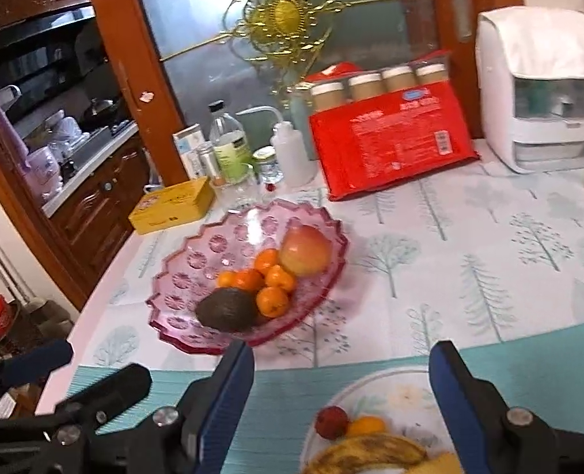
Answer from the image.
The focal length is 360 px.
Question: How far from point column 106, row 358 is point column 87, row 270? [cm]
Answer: The distance is about 108.2 cm.

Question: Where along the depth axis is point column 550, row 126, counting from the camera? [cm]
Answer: Close to 44.7 cm.

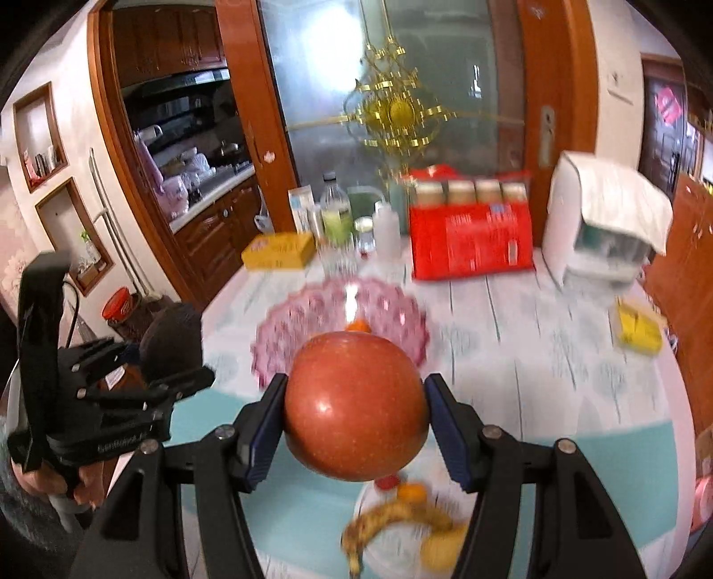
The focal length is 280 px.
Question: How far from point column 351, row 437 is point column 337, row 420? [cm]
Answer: The distance is about 0.8 cm.

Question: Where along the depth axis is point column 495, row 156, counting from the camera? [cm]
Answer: Close to 53.3 cm.

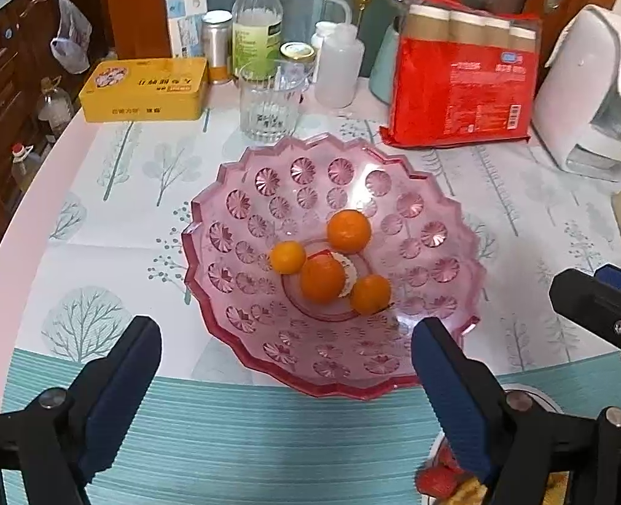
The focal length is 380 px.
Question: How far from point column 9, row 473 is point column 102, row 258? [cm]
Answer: The distance is about 25.3 cm.

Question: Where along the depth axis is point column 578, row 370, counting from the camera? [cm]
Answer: Close to 36.3 cm.

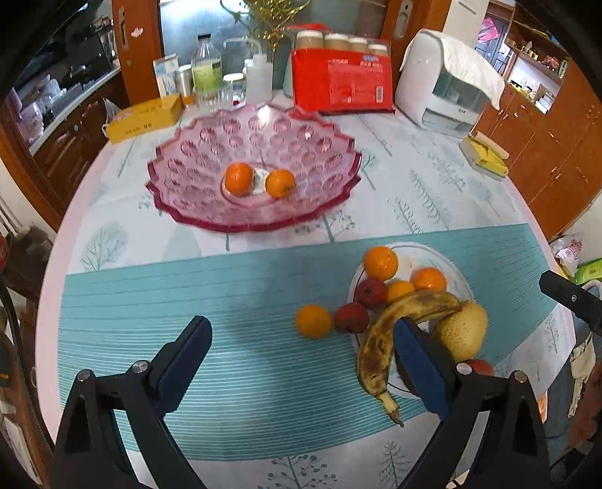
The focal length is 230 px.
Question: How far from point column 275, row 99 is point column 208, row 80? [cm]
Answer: The distance is about 17.7 cm.

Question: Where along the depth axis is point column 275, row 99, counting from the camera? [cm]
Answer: Close to 48.5 cm.

